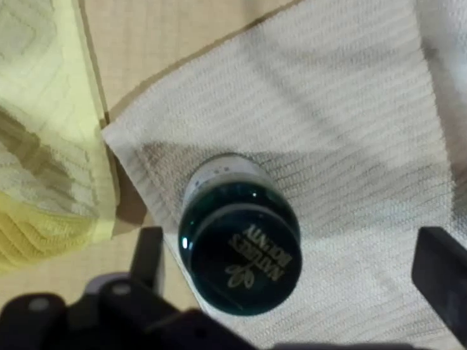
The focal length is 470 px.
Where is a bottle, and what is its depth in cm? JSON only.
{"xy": [240, 231], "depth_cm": 15.8}
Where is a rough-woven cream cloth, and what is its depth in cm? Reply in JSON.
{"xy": [412, 90], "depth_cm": 24.9}
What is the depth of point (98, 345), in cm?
11.4
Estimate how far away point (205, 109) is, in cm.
24.9
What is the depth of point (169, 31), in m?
0.25
